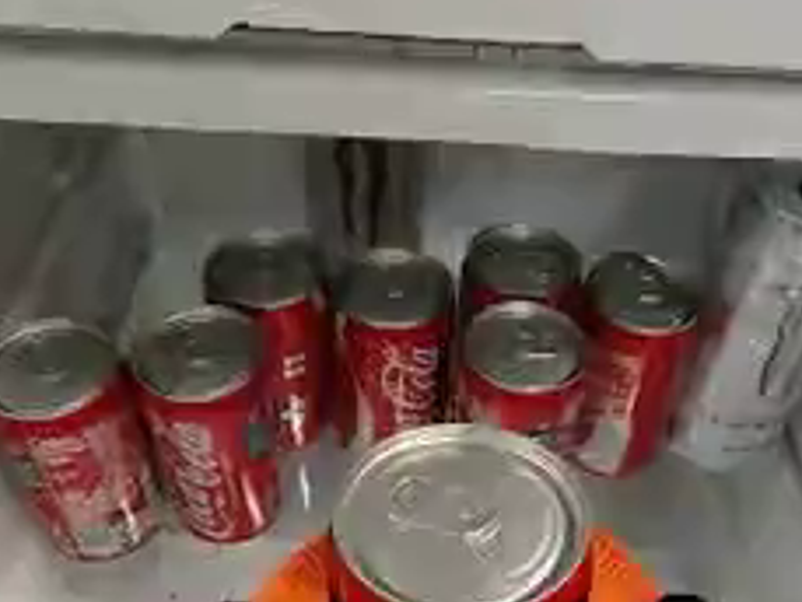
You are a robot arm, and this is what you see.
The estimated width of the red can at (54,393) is 5.5 centimeters.
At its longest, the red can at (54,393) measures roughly 10.7 centimeters.
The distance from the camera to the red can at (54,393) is 31.8 centimeters.
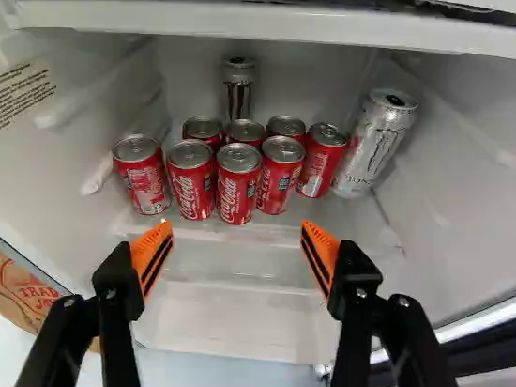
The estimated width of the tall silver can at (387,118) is 5.6 centimeters.
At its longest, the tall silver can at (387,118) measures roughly 15.5 centimeters.
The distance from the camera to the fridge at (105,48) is 25.6 centimeters.
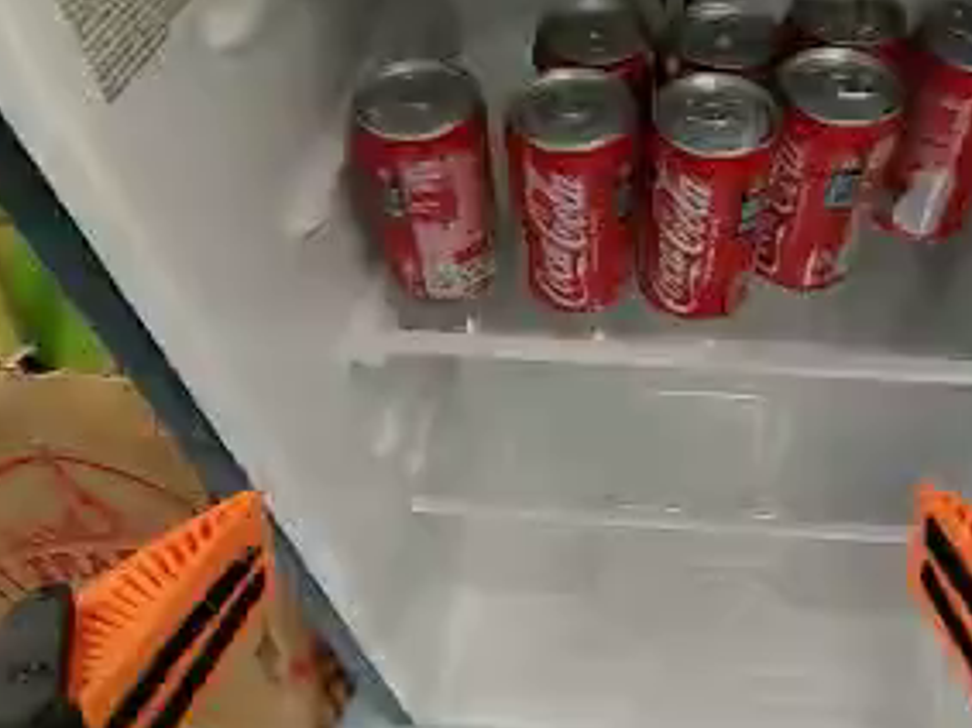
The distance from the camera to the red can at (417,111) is 33.6 centimeters.
